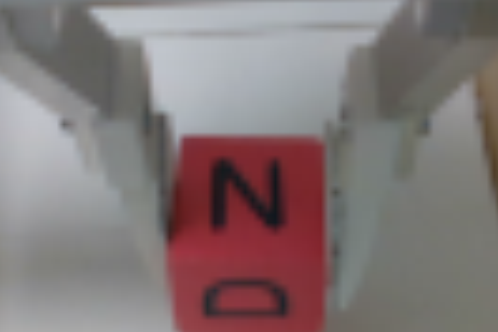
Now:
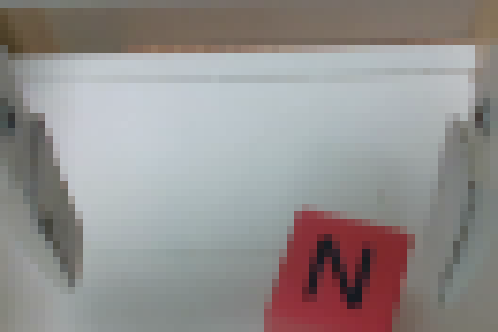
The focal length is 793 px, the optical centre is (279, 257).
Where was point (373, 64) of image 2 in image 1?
[341, 16]
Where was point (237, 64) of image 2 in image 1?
[193, 22]
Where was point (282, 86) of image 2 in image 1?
[244, 44]
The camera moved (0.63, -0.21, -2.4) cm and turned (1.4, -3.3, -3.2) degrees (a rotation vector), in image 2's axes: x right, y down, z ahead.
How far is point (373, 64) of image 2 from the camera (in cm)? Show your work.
Same point in image 1: (341, 16)
Lens distortion: small
Corrected for the turn = (341, 16) rotated by (-1.4, 3.3, 3.2) degrees = (399, 41)
Parallax in x = 399 − 373 = 26 px
Pixels from centre = 399 − 279 = 120 px
Depth = (focal length × move right − pixels from centre × move ahead) / parallax = (793 × 0.63 − 120 × (-2.4)) / 26 = (499.59 − (-288)) / 26 = 787.59 / 26 = 30.3 cm
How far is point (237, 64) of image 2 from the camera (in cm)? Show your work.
Same point in image 1: (193, 22)
Lens distortion: small
Corrected for the turn = (193, 22) rotated by (-1.4, 3.3, 3.2) degrees = (252, 41)
Parallax in y = 41 − 64 = -23 px
Pixels from centre = 41 − 257 = -216 px
Depth = (focal length × move down − pixels from centre × move ahead) / parallax = (793 × (-0.21) − (-216) × (-2.4)) / (-23) = (-166.53 − 518.4) / (-23) = -684.93 / (-23) = 29.8 cm
